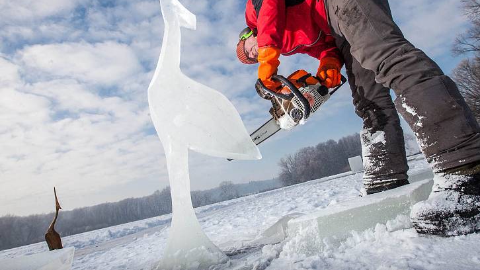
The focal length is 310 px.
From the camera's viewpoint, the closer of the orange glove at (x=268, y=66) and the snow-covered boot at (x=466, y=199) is the snow-covered boot.
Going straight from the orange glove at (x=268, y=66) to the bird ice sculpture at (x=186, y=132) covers 0.45 meters.
